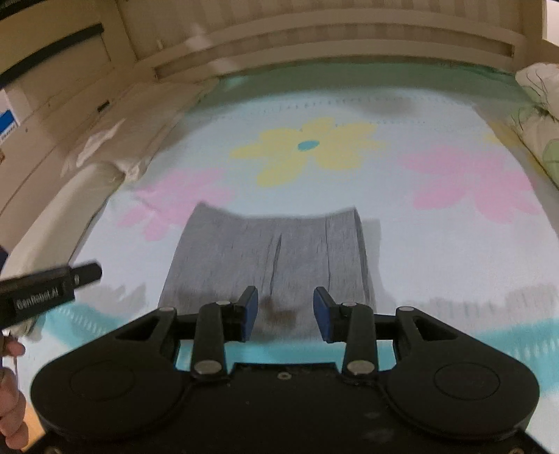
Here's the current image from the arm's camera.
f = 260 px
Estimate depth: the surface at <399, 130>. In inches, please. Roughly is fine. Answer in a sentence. Measured from the camera, the surface at <399, 130> is 23 inches away.
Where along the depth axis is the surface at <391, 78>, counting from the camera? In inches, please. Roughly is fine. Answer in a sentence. Seen from the camera, the surface at <391, 78> lies at a depth of 32 inches.
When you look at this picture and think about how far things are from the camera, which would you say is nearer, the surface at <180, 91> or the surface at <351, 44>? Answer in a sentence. Between the surface at <180, 91> and the surface at <351, 44>, the one more in the foreground is the surface at <351, 44>.
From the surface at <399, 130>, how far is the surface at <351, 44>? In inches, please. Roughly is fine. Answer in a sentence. The estimated distance from the surface at <351, 44> to the surface at <399, 130> is 20 inches.
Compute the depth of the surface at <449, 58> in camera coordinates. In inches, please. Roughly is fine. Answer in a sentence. Seen from the camera, the surface at <449, 58> lies at a depth of 29 inches.
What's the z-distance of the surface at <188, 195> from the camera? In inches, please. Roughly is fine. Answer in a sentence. From where the picture was taken, the surface at <188, 195> is about 23 inches away.
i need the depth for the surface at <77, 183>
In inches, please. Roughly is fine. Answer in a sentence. The distance between the lens and the surface at <77, 183> is 21 inches.
